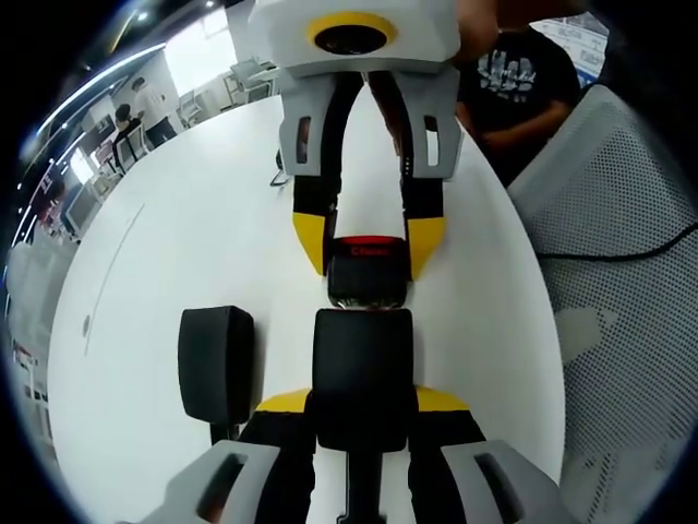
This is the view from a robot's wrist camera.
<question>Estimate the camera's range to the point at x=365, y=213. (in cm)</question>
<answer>Close to 18.4 centimeters.</answer>
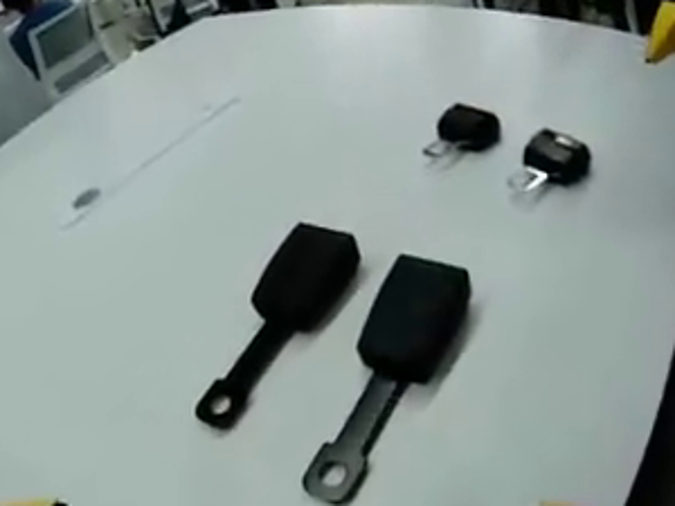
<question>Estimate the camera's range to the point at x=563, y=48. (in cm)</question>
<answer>Close to 57.4 centimeters.</answer>
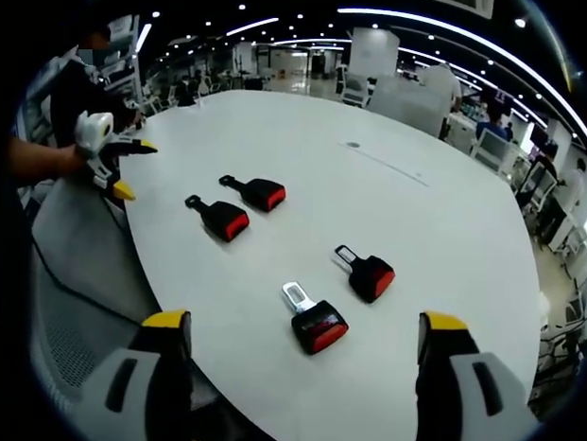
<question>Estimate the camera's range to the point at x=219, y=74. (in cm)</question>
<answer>Close to 409.1 centimeters.</answer>
